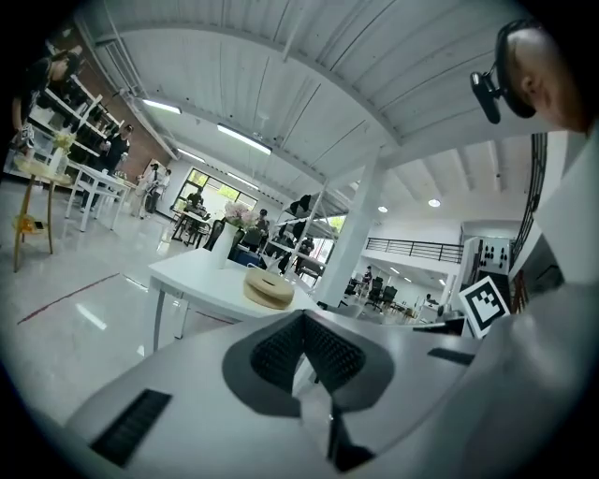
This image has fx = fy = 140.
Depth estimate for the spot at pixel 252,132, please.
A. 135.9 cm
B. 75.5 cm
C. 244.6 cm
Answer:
C
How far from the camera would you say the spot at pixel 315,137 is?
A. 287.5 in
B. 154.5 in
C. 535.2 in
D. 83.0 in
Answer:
D
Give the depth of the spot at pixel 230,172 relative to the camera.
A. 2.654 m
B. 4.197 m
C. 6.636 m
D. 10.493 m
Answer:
B
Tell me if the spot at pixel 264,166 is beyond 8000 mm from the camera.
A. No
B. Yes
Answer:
A
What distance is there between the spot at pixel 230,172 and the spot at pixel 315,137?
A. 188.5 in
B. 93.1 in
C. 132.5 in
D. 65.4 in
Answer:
C
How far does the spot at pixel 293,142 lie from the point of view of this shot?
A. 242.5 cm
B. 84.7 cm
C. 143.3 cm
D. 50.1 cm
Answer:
A
